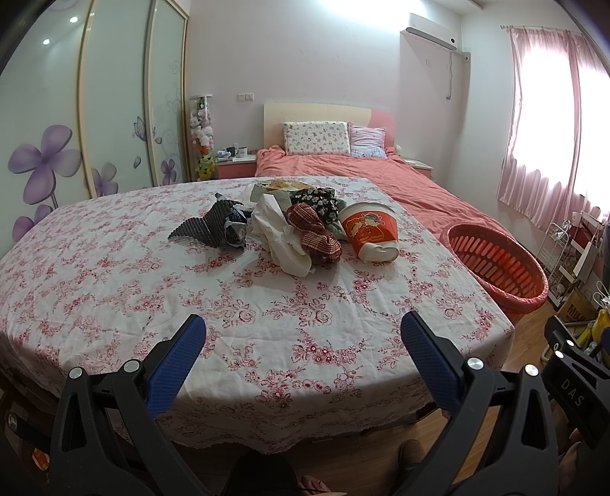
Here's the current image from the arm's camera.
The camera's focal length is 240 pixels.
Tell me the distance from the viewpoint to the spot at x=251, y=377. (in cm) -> That's 16.7 cm.
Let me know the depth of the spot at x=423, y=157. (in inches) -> Roughly 105.4 in from the viewpoint.
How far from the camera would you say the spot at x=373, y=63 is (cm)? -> Depth: 198.8 cm.
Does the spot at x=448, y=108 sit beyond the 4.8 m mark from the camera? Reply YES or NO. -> NO
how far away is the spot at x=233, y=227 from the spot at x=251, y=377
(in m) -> I get 0.194 m.
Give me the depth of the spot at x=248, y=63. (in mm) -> About 1858 mm.
